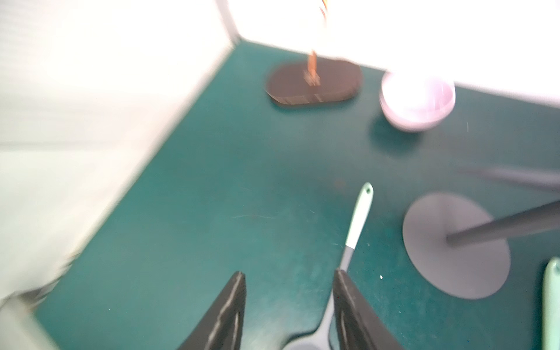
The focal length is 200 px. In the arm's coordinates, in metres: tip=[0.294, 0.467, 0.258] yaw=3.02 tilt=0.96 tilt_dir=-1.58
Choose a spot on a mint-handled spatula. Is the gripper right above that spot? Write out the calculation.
Mint-handled spatula: at (319, 338)
Spot straight below the gripper: (310, 282)
Gap right in the image ~ 0.010 m
Gap up in the image ~ -0.064 m
Image right, in the arm's axes = (cos(yaw), sin(yaw)) = (cos(3.02), sin(3.02)) = (-0.993, 0.121)
Image up, in the arm's axes = (-sin(yaw), cos(yaw)) = (-0.121, -0.993)
Move = gap right * image right + gap up * image up = 0.010 * (-0.993, 0.121) + (-0.064) * (-0.121, -0.993) = (-0.002, 0.065) m
Target = tip + move = (0.294, 0.467) + (-0.002, 0.065) = (0.292, 0.532) m
Distance to move = sqrt((-0.002)**2 + 0.065**2) = 0.065 m
Lined up (within 0.02 m)? 0.065 >= 0.02, so no
